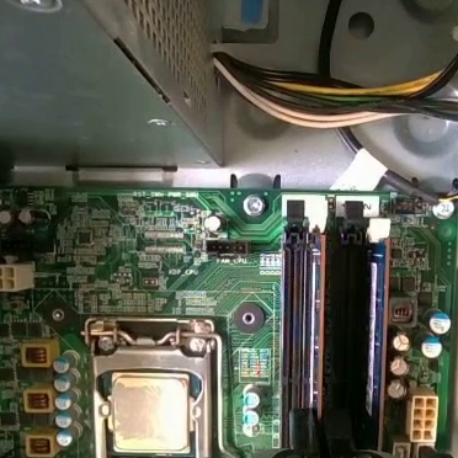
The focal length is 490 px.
6 centimeters of clearance, enough for the processor socket at pixel (150, 403)? Reply YES or NO. YES.
Tell me the distance from the viewpoint to the motherboard at pixel (96, 339). Approximately 18.9 centimeters.
